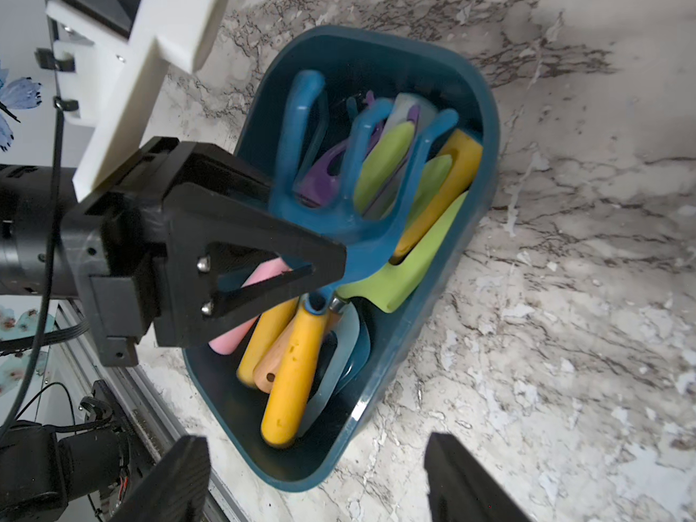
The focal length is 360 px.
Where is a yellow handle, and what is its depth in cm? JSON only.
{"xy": [290, 392], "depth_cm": 22.2}
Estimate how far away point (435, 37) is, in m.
0.234
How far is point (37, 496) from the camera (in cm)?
34.0
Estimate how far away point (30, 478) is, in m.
0.341
